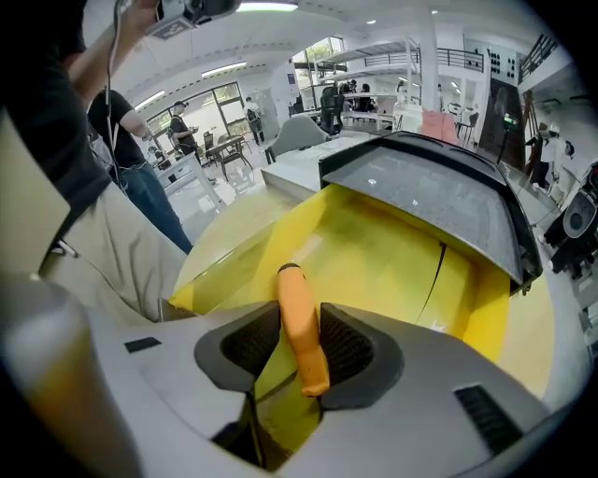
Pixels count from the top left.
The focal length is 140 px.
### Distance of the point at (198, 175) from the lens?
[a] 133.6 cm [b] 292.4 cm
[a]

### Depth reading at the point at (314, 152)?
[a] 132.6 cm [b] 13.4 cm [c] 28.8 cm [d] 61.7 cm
[c]

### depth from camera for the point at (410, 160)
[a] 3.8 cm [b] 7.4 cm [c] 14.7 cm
[c]

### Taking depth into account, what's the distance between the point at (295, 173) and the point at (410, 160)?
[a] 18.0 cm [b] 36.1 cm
[a]

